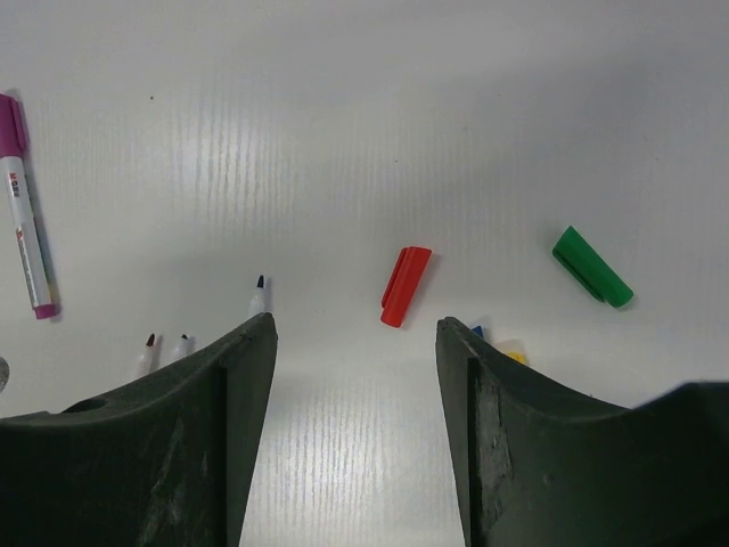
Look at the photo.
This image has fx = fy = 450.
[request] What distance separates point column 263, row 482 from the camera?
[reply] Roughly 24.1 cm.
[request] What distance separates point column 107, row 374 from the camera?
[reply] Roughly 26.1 cm.
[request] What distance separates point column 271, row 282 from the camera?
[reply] Roughly 24.1 cm.
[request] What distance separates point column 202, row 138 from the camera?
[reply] Roughly 25.0 cm.
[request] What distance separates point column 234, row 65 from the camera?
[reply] Roughly 24.7 cm.
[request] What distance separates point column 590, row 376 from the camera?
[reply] Roughly 20.9 cm.
